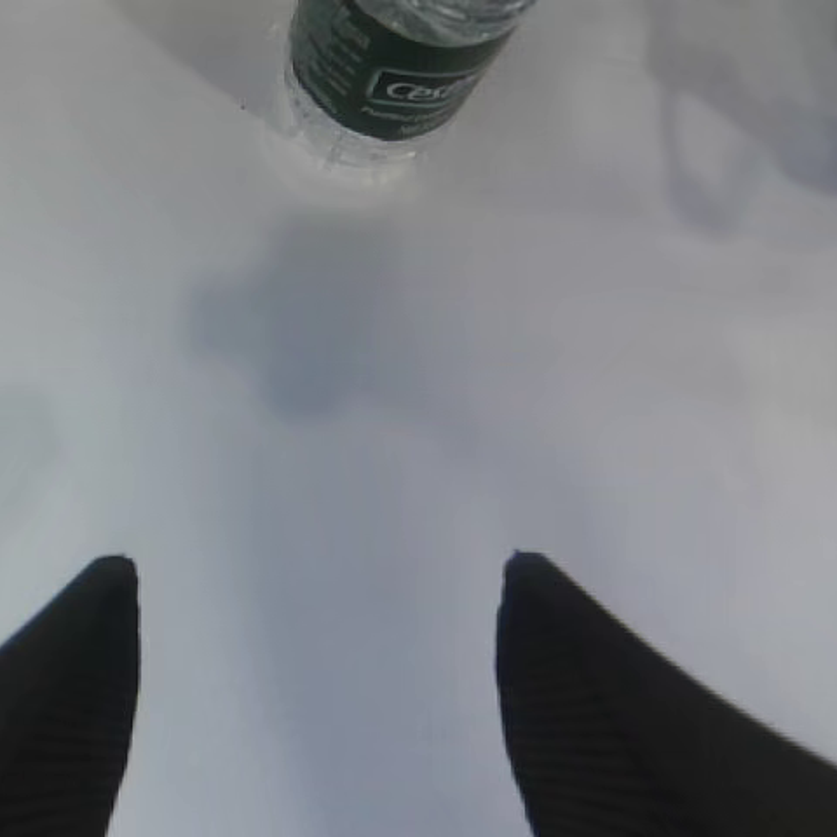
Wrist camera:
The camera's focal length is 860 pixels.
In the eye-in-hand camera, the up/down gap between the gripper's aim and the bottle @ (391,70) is 70 millimeters up.
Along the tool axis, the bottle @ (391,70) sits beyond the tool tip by 109 millimeters.
